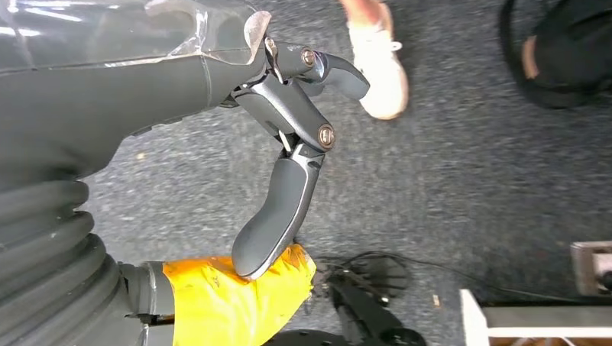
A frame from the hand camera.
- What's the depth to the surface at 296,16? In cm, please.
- 82 cm
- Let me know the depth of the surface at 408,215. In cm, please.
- 75 cm
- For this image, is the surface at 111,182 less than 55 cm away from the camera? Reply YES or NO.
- NO
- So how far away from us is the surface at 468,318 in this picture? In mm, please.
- 677 mm
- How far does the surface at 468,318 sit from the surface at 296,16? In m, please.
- 0.80 m
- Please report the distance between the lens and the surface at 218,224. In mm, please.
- 913 mm
